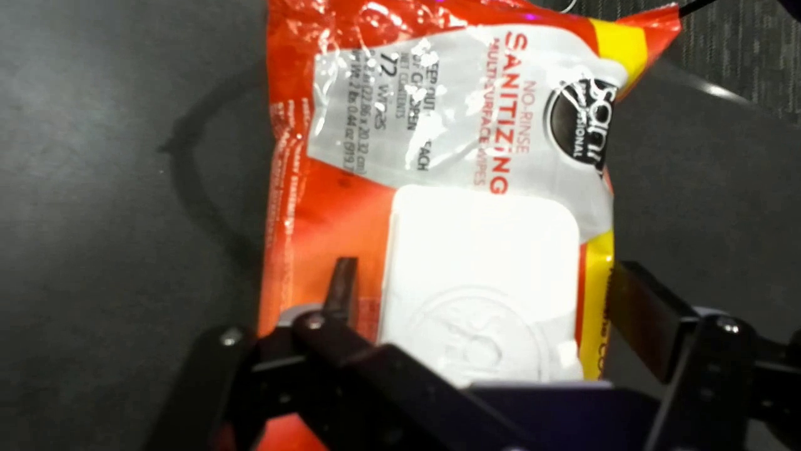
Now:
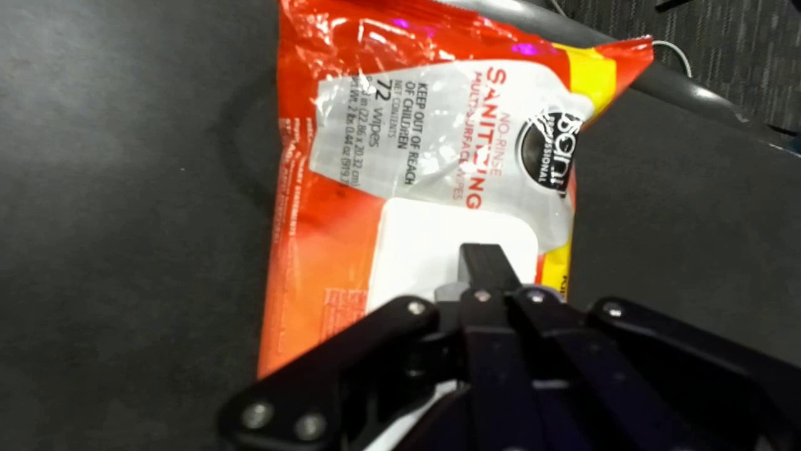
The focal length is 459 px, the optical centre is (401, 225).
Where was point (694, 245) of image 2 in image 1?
[736, 243]
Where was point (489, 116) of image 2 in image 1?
[511, 86]
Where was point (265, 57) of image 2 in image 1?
[253, 45]
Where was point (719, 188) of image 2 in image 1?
[756, 178]
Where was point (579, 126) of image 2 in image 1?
[614, 93]
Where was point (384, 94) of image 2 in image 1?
[389, 69]
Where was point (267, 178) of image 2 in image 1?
[258, 180]
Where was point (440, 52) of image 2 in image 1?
[451, 18]
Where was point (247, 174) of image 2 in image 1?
[235, 175]
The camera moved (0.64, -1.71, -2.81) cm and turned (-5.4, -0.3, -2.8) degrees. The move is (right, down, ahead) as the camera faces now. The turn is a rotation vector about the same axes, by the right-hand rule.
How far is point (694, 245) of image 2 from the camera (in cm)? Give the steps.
In image 1: (736, 243)
Lens distortion: small
Corrected for the turn = (736, 243) rotated by (5.4, 0.3, 2.8) degrees = (739, 216)
Disparity in x = 739 - 694 = 45 px
Pixels from centre = 739 - 401 = 338 px
Depth = (focal length * move right - pixels from centre * move ahead) / disparity = (459 * 0.64 - 338 * (-2.81)) / 45 = (293.76 - (-949.78)) / 45 = 1243.54 / 45 = 27.6 cm
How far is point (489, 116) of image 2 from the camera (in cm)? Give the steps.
In image 1: (511, 86)
Lens distortion: small
Corrected for the turn = (511, 86) rotated by (5.4, 0.3, 2.8) degrees = (525, 43)
Disparity in y = 43 - 116 = -73 px
Pixels from centre = 43 - 225 = -182 px
Depth = (focal length * move down - pixels from centre * move ahead) / disparity = (459 * (-1.71) - (-182) * (-2.81)) / (-73) = (-784.89 - 511.42) / (-73) = -1296.31 / (-73) = 17.8 cm
